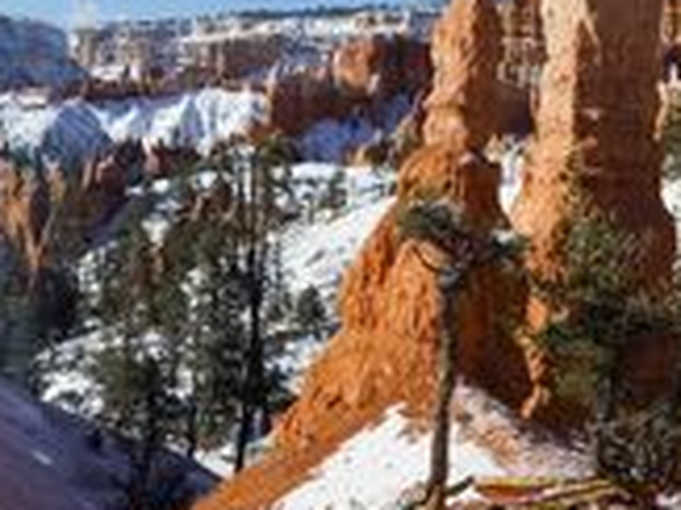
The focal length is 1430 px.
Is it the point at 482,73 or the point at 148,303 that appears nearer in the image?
the point at 482,73

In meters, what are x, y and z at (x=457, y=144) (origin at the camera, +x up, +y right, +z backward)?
(3.16, 3.23, -40.79)

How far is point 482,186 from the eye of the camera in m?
39.9

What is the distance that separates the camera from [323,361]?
40.6 meters

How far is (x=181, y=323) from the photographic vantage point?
61.7m

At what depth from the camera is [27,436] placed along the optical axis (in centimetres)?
4995

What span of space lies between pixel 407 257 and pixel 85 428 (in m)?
22.4

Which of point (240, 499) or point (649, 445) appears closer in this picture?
point (649, 445)

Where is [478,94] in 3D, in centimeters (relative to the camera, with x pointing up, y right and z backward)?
(462, 387, -4119)

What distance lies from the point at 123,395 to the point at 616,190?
927 inches

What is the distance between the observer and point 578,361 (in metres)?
27.1

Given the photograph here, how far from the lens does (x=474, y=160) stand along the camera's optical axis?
40.1 metres

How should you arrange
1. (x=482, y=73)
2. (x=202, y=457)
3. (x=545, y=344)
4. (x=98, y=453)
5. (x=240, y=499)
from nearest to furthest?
(x=545, y=344), (x=240, y=499), (x=482, y=73), (x=98, y=453), (x=202, y=457)

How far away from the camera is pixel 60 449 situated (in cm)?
5136

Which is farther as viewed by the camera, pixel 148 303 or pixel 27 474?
pixel 148 303

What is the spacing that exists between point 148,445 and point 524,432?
23.8 m

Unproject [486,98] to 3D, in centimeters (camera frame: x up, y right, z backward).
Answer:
(451, 411, -4129)

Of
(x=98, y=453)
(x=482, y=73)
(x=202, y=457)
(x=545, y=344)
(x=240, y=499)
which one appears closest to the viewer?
(x=545, y=344)

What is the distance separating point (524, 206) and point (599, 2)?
23.4 ft

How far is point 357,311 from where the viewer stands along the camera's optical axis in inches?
1593

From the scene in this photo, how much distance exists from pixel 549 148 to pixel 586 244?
14.6 meters

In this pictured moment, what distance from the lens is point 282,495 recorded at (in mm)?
32134

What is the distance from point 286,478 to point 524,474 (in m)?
7.21
